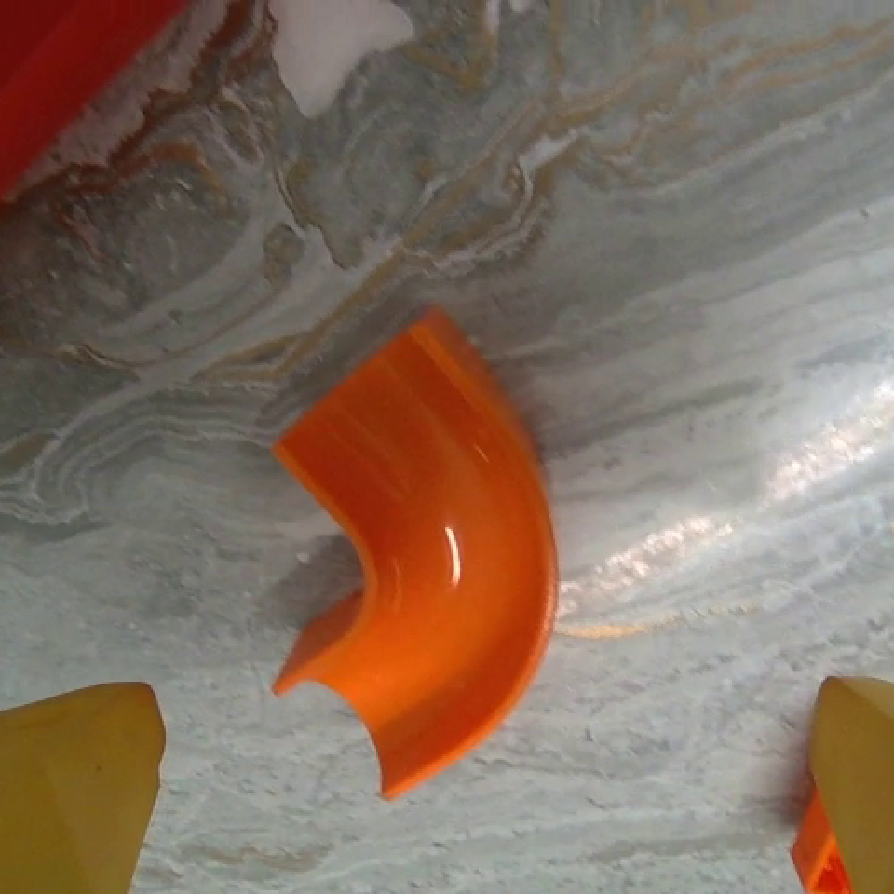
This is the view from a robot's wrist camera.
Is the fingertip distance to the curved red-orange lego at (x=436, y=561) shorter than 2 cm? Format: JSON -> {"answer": false}
